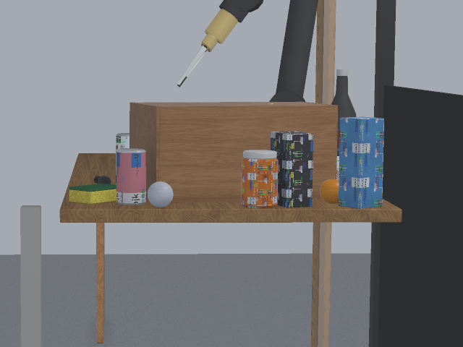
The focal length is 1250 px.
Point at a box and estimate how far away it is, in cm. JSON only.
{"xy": [294, 168], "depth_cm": 276.2}
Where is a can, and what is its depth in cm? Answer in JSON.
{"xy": [131, 176], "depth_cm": 277.1}
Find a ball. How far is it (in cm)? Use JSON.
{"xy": [160, 194], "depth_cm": 271.9}
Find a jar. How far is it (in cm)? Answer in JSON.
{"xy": [259, 179], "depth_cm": 273.4}
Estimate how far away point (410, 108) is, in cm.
384.7
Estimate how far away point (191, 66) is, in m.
3.348
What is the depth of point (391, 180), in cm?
410.5
